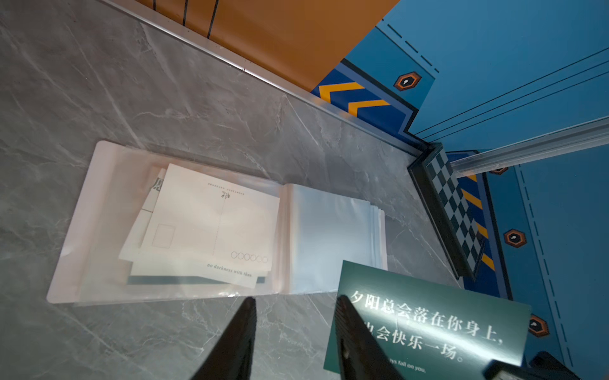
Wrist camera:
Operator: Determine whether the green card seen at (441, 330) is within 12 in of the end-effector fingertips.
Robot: Yes.
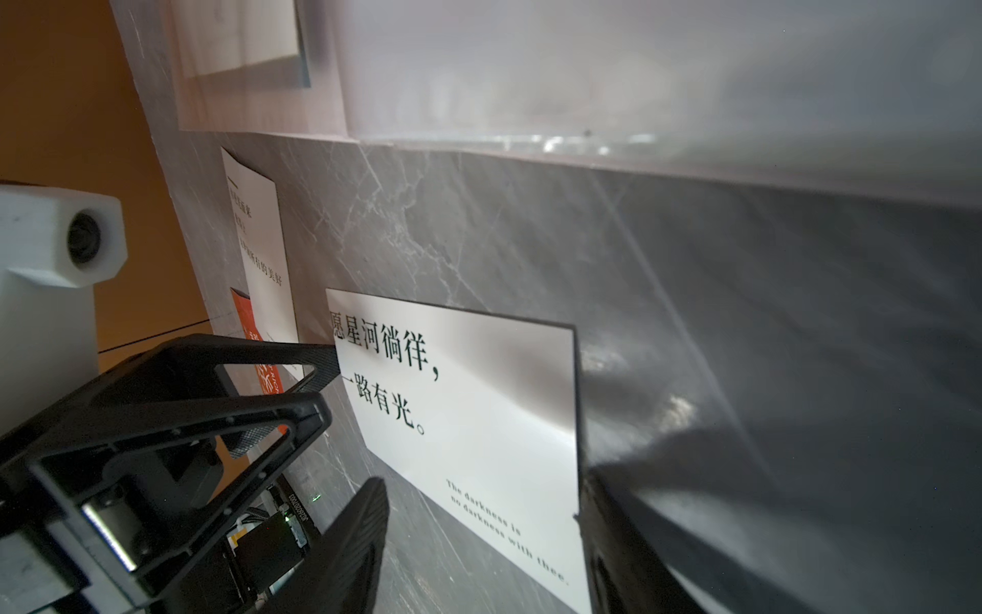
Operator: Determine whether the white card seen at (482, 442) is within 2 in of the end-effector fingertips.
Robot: Yes.
